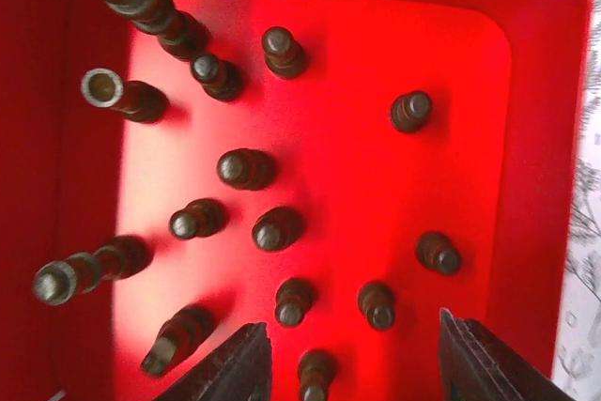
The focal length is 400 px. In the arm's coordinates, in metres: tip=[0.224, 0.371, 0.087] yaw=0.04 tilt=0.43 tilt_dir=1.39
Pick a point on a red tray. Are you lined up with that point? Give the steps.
Red tray: at (537, 160)
Going straight down, the gripper lands at: (348, 276)
Error right in the picture: about 0.066 m
Error up in the picture: about 0.046 m
Picture right, in the arm's axes = (cos(yaw), sin(yaw)) = (cos(0.04), sin(0.04)) = (0.999, 0.040)
Picture up, in the arm's axes = (-sin(yaw), cos(yaw)) = (-0.040, 0.999)
Move = error right * picture right + error up * picture up = 0.066 * (0.999, 0.040) + 0.046 * (-0.040, 0.999) = (0.064, 0.049) m
New position = tip + move = (0.224, 0.371) + (0.064, 0.049) = (0.288, 0.420) m
Length of the move = sqrt(0.064^2 + 0.049^2) = 0.081 m
Lined up (within 0.02 m)? 0.081 >= 0.02, so no
